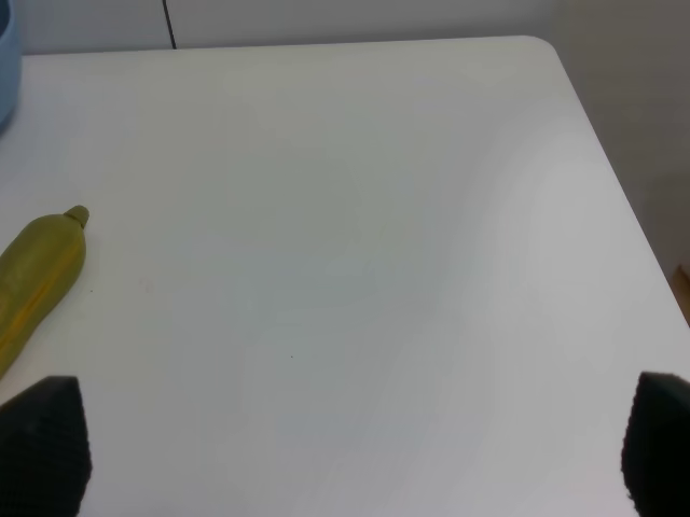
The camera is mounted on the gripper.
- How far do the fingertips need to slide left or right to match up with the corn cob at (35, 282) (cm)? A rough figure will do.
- 21 centimeters to the left
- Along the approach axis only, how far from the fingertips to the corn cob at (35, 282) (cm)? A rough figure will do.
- 32 centimeters
